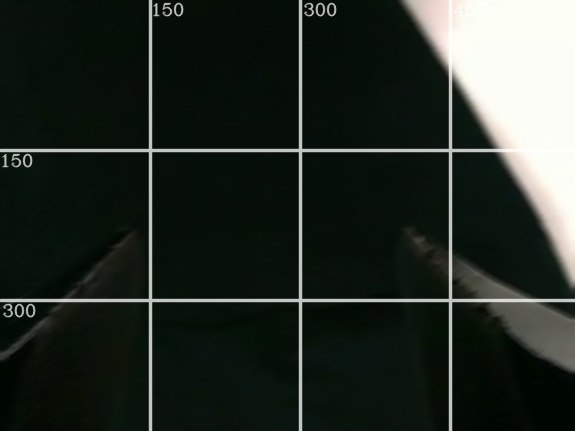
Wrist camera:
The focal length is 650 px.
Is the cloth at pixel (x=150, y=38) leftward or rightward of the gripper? left
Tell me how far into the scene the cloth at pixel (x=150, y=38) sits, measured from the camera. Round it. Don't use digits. nineteen centimetres
